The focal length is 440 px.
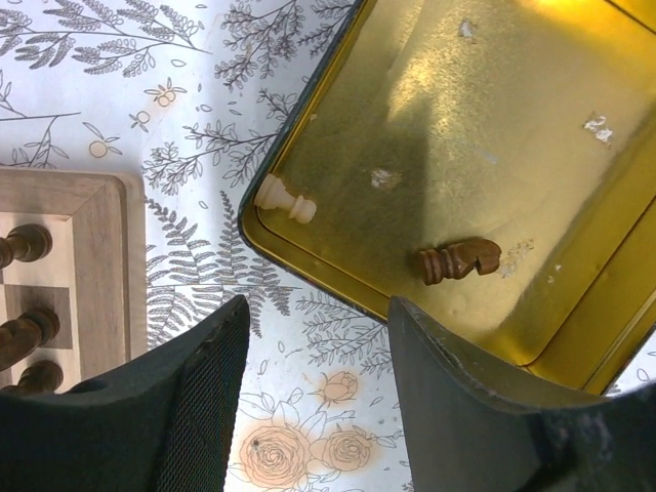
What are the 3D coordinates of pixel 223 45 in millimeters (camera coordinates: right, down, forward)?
(-48, -93, 205)

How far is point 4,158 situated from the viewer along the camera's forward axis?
0.698 feet

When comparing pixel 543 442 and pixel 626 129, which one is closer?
pixel 543 442

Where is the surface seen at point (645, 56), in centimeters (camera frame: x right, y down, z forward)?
(14.8, -8.8, 20.8)

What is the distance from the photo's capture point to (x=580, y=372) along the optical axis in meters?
0.20

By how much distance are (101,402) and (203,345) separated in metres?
0.04

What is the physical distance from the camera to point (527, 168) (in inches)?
8.52

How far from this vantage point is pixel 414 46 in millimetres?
205

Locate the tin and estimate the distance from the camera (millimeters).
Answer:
[539, 114], 212 millimeters

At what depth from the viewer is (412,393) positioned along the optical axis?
11.1cm

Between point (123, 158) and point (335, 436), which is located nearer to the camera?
point (123, 158)

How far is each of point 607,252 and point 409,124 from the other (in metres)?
0.12

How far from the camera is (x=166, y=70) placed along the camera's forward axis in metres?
0.21

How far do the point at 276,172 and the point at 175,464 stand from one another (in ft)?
0.52

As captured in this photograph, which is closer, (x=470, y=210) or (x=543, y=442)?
(x=543, y=442)

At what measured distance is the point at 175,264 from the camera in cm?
22.5

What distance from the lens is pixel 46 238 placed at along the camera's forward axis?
193 mm

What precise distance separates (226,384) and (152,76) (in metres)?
0.16
